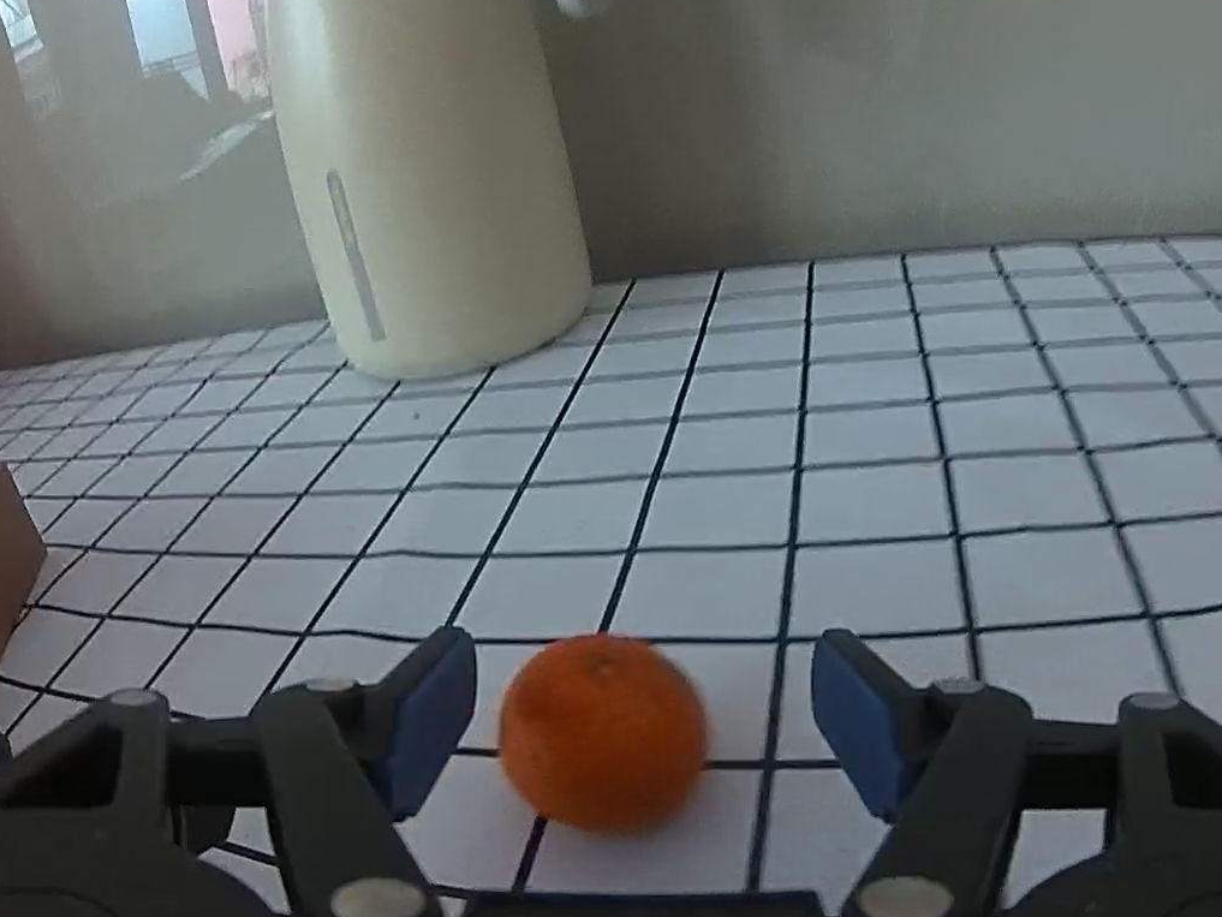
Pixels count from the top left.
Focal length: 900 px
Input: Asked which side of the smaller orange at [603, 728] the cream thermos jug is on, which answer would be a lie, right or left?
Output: right
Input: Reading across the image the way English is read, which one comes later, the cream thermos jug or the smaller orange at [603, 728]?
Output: the smaller orange
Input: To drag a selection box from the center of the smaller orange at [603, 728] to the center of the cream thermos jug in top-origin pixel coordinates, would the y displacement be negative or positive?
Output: negative
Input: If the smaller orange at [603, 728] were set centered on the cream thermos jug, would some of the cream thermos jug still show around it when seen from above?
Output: yes
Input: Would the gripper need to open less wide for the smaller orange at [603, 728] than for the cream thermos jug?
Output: yes
